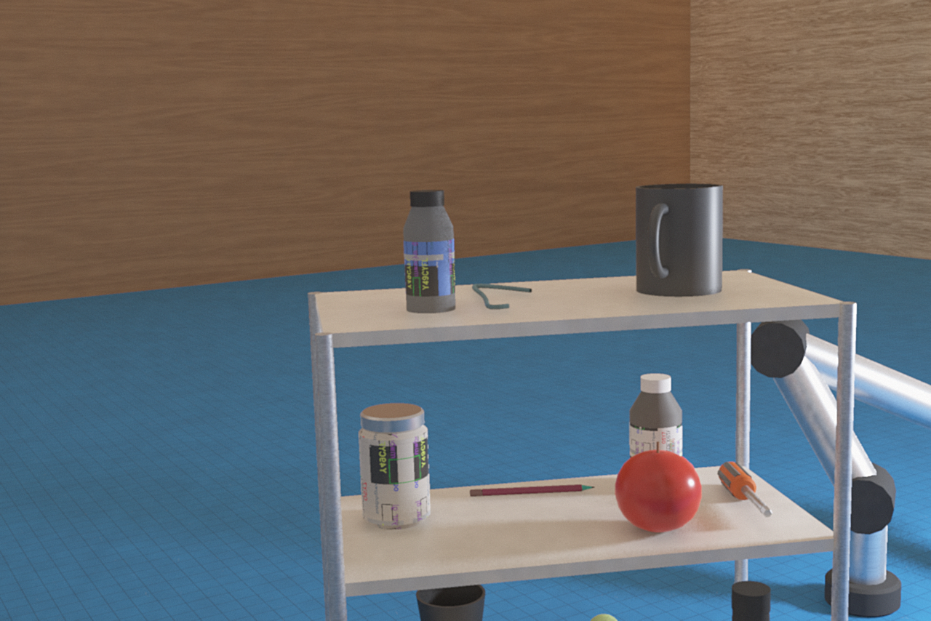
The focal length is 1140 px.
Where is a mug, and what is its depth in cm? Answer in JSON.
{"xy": [678, 239], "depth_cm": 103.3}
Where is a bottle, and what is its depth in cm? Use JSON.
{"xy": [429, 254], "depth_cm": 98.5}
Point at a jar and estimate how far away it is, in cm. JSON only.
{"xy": [394, 466], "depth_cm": 105.6}
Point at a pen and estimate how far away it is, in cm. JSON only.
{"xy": [529, 490], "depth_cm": 115.8}
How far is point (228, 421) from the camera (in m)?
2.354
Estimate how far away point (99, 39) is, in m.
4.069
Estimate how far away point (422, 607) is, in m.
1.241
